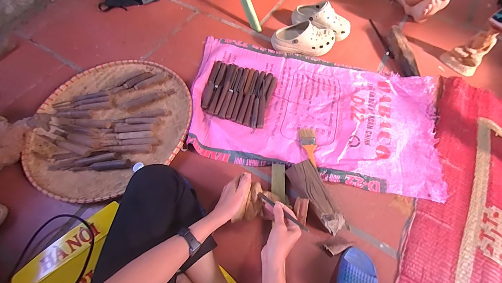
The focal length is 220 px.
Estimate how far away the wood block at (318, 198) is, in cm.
58.5
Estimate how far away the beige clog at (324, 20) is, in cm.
87.9
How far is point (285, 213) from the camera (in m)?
0.515
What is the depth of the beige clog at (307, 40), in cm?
84.0
